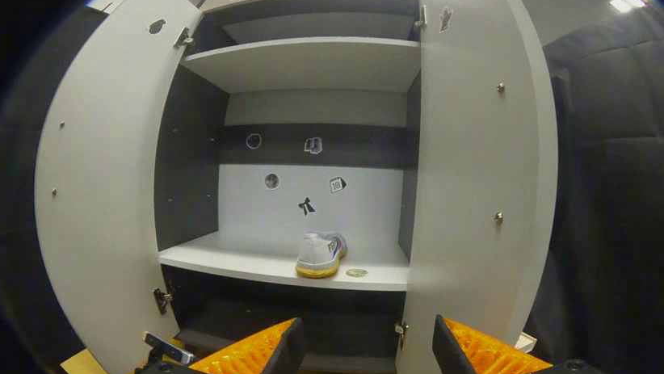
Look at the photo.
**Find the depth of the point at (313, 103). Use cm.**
63.5

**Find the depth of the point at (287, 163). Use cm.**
64.1

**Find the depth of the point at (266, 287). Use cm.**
60.3

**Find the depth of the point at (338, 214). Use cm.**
63.3

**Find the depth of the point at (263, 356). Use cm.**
9.3

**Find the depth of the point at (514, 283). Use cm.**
10.5

